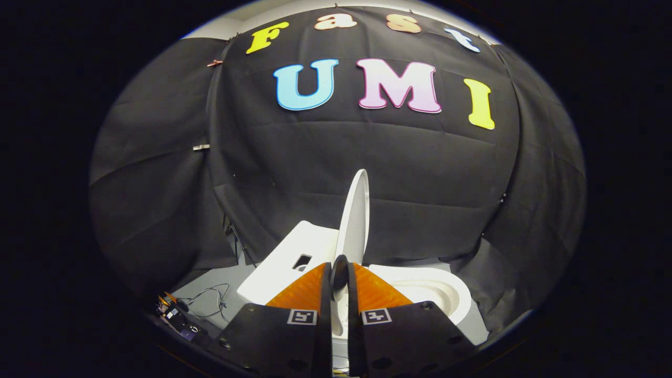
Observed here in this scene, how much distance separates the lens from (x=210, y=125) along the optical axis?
0.663 metres

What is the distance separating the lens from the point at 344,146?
0.699 m

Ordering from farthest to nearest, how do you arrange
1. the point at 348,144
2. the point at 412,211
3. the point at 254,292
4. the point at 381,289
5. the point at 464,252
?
the point at 464,252
the point at 412,211
the point at 348,144
the point at 254,292
the point at 381,289

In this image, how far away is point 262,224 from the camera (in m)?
0.989

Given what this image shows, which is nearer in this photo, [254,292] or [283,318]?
[283,318]

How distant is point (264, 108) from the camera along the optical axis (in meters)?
0.657

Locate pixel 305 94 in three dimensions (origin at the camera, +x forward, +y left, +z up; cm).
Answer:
(61.7, 15.4, 51.1)

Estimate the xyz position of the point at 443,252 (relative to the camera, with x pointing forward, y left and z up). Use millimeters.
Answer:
(924, -666, -420)

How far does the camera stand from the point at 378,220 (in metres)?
0.837

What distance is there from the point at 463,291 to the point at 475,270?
66.4cm

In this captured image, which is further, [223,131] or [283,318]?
[223,131]

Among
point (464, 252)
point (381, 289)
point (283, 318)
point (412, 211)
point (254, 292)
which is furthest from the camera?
point (464, 252)

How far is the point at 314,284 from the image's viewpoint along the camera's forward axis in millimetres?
105

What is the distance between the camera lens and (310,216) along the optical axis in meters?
0.896

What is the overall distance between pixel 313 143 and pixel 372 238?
63.4cm

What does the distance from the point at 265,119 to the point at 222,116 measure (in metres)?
0.305

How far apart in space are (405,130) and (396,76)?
0.958ft

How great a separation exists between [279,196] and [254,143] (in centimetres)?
34.5

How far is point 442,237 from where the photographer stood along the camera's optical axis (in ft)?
2.789

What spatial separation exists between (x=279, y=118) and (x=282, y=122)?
2.7 centimetres

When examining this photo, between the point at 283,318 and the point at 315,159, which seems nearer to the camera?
the point at 283,318

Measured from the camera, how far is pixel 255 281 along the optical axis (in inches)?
12.55

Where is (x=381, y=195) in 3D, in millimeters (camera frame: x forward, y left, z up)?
(773, -184, 5)
